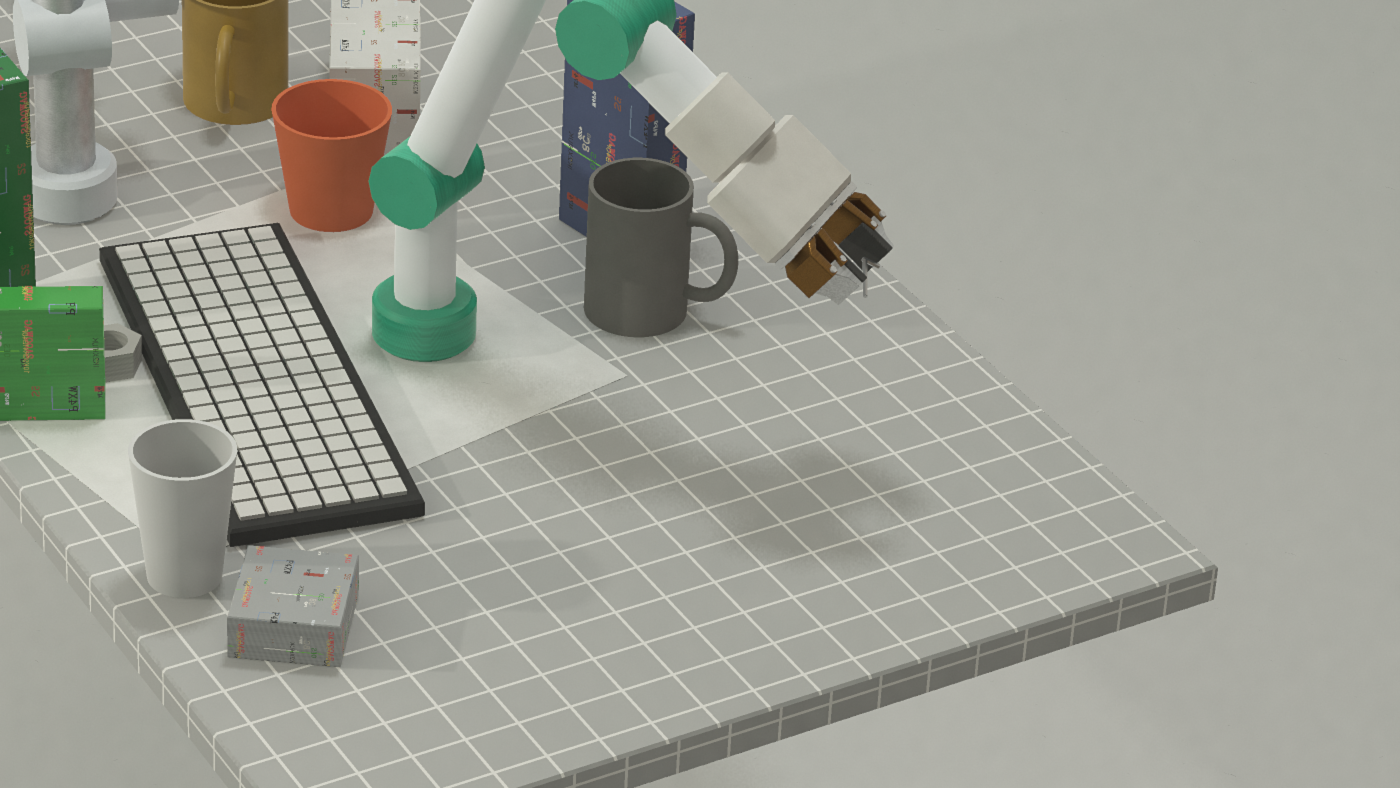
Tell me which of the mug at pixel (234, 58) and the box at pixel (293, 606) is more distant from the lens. the mug
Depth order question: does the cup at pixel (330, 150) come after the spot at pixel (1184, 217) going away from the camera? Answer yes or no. no
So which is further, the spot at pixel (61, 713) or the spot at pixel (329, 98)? the spot at pixel (61, 713)
